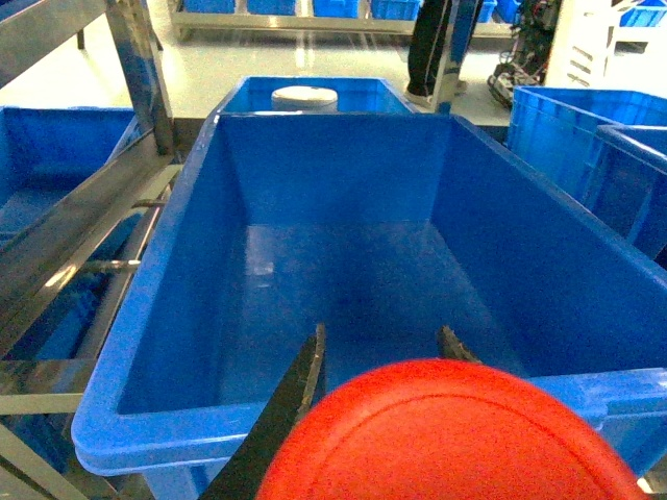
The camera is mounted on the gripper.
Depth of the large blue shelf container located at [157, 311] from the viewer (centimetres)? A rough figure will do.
25 centimetres or so.
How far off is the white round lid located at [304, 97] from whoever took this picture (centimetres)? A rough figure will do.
It's 89 centimetres away.
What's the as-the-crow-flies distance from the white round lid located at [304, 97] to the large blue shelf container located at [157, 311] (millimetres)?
Straight line: 745 millimetres.
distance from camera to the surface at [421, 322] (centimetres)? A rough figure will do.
50 centimetres, roughly.
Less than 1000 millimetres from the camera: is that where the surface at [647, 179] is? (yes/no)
yes
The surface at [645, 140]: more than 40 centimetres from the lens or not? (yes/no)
yes
